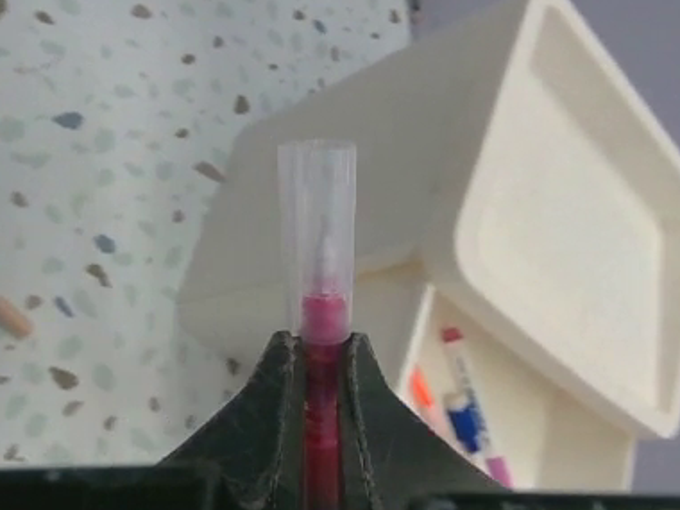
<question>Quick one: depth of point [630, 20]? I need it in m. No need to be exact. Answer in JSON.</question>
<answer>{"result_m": 0.66}</answer>
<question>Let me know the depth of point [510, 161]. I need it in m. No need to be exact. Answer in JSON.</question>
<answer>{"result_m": 0.42}</answer>
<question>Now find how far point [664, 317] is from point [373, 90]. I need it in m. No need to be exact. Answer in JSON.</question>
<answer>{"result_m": 0.28}</answer>
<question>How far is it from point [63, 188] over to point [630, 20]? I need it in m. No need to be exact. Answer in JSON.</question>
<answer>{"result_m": 0.52}</answer>
